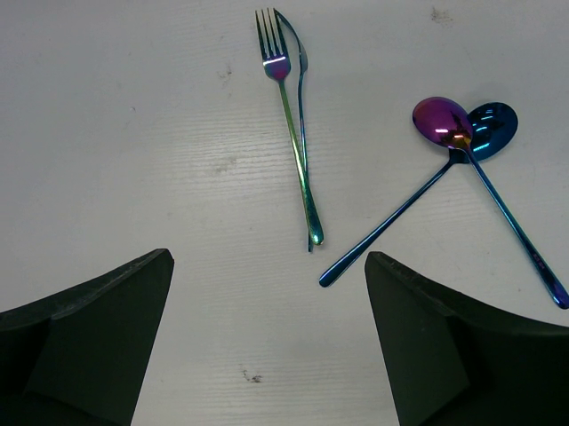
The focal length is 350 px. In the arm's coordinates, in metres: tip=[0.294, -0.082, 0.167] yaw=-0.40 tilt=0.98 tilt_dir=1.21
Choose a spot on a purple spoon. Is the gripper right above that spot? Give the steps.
Purple spoon: pixel (441, 120)
Spot straight below the gripper: (286, 255)
Error right in the image ≈ 0.128 m
Error up in the image ≈ 0.111 m
Image right, in the arm's axes = (cos(yaw), sin(yaw)) = (cos(-0.40), sin(-0.40)) = (0.921, -0.389)
Image up, in the arm's axes = (-sin(yaw), cos(yaw)) = (0.389, 0.921)
Move = error right * image right + error up * image up = 0.128 * (0.921, -0.389) + 0.111 * (0.389, 0.921) = (0.161, 0.052) m
Target = tip + move = (0.294, -0.082) + (0.161, 0.052) = (0.455, -0.030) m
Distance to move = sqrt(0.161^2 + 0.052^2) = 0.169 m
Lined up (within 0.02 m)? 0.169 >= 0.02, so no
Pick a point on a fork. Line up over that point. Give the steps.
Fork: pixel (273, 49)
Spot straight below the gripper: (286, 255)
Error right in the image ≈ -0.011 m
Error up in the image ≈ 0.182 m
Image right, in the arm's axes = (cos(yaw), sin(yaw)) = (cos(-0.40), sin(-0.40)) = (0.921, -0.389)
Image up, in the arm's axes = (-sin(yaw), cos(yaw)) = (0.389, 0.921)
Move = error right * image right + error up * image up = -0.011 * (0.921, -0.389) + 0.182 * (0.389, 0.921) = (0.061, 0.172) m
Target = tip + move = (0.294, -0.082) + (0.061, 0.172) = (0.355, 0.090) m
Distance to move = sqrt(0.061^2 + 0.172^2) = 0.182 m
Lined up before moving (within 0.02 m)? 0.182 >= 0.02, so no
